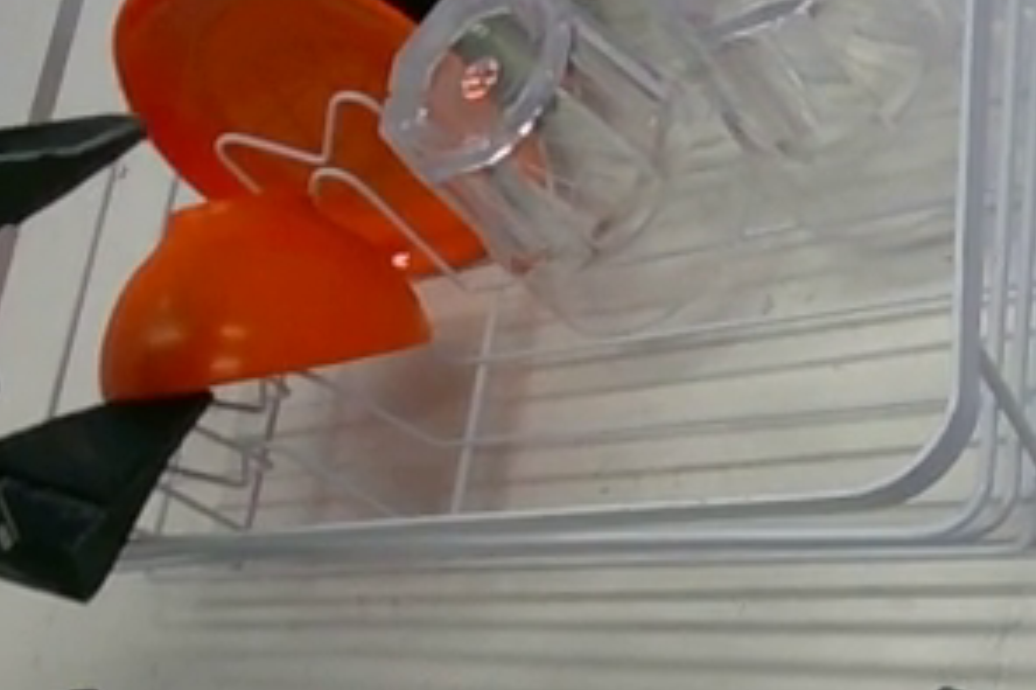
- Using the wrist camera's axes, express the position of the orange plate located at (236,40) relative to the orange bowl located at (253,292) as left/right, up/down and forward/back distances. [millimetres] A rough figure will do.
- 13 mm to the left, 91 mm up, 34 mm forward
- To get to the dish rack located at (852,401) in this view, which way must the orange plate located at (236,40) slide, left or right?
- Right
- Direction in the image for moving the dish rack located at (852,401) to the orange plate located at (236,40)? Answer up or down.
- Up
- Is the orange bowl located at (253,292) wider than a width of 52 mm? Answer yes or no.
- Yes
